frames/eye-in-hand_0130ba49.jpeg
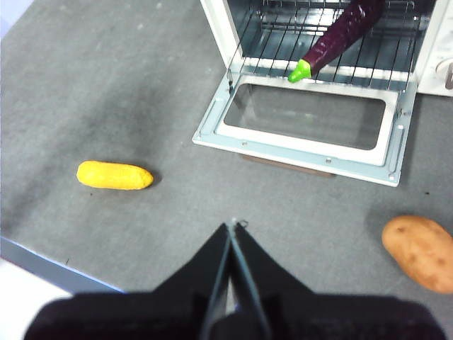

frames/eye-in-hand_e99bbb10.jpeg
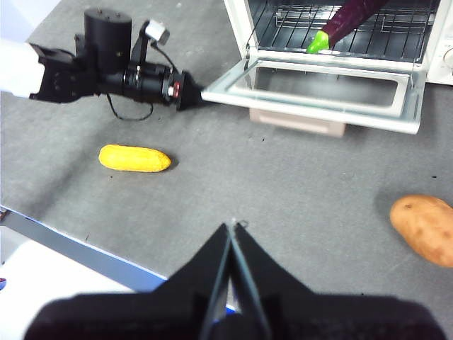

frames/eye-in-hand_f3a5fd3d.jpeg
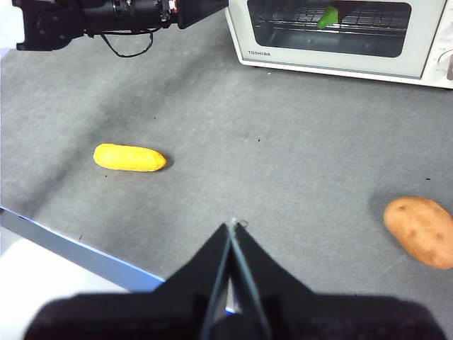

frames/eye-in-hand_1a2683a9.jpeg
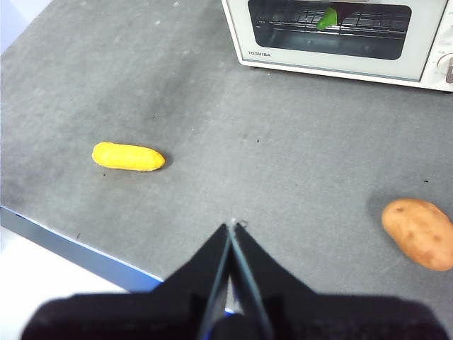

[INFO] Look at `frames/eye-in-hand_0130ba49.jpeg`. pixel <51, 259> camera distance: 20.2 inches.
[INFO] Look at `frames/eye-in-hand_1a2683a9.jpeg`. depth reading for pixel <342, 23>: 17.8 inches.
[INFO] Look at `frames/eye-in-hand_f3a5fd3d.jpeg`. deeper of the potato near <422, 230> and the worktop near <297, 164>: The worktop.
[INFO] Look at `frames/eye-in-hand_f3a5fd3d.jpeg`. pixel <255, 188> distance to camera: 19.4 inches.
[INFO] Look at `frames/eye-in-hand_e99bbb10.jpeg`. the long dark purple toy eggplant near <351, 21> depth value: 17.4 inches.
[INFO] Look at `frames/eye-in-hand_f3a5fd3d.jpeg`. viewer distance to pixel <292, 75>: 22.9 inches.
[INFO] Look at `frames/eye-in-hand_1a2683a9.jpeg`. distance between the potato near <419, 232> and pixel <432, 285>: 2.9 inches.
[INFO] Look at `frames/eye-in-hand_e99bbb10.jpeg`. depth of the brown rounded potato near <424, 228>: 14.0 inches.
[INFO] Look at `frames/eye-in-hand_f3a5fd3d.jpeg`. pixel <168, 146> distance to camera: 22.6 inches.
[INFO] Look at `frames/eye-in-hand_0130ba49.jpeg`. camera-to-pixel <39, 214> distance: 21.9 inches.
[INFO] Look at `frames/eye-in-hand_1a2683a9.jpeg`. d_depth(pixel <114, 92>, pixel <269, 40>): 5.6 inches.
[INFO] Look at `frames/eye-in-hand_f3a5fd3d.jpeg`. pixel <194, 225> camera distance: 19.2 inches.
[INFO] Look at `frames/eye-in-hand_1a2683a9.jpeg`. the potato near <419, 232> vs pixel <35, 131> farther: Pixel <35, 131>.
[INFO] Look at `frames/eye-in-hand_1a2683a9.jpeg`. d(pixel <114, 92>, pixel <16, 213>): 11.6 inches.
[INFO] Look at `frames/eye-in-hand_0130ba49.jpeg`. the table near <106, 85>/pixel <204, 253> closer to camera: Pixel <204, 253>.
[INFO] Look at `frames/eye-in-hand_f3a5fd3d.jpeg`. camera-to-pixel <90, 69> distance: 28.9 inches.
